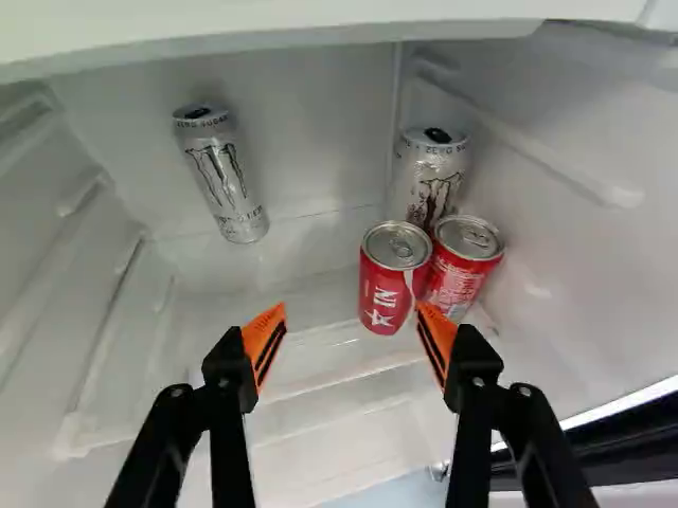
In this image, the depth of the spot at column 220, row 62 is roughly 10.0in.
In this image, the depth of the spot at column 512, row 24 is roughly 3.2in.
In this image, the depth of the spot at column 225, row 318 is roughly 17.2in.
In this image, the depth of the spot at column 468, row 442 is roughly 3.6in.
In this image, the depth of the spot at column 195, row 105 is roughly 10.1in.
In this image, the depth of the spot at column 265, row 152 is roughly 12.6in.
